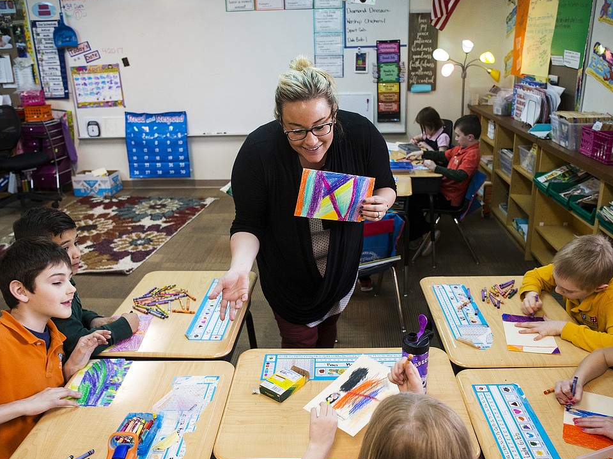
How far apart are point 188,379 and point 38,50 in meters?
5.50

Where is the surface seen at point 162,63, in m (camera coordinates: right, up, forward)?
(-1.58, 1.83, 5.63)

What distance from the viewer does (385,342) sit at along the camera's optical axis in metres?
2.83

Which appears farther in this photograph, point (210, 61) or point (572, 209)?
point (210, 61)

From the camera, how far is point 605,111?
10.4ft

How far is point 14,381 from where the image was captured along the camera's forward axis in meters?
1.40

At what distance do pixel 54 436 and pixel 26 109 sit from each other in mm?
5224

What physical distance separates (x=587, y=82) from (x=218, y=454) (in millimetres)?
3398

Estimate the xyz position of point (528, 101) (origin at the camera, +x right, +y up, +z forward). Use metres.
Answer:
(1.75, 1.00, 3.92)

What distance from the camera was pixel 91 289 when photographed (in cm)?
359

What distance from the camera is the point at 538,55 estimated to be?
419 centimetres

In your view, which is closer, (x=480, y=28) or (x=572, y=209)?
(x=572, y=209)

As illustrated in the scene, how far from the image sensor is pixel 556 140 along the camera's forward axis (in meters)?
3.26

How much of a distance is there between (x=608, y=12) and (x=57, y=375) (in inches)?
139

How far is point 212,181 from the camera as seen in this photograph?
603 centimetres

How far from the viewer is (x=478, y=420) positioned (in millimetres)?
1305

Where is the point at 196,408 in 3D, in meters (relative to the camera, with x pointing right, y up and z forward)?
(-0.30, -0.49, 1.39)

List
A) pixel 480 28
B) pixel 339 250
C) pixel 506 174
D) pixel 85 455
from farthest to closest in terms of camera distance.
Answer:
pixel 480 28 → pixel 506 174 → pixel 339 250 → pixel 85 455

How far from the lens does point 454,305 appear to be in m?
1.86

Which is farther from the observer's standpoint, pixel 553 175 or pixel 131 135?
pixel 131 135

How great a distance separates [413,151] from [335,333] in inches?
98.8

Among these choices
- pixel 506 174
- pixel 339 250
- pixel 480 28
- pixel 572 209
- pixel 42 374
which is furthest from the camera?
pixel 480 28

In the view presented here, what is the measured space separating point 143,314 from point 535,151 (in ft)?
9.79
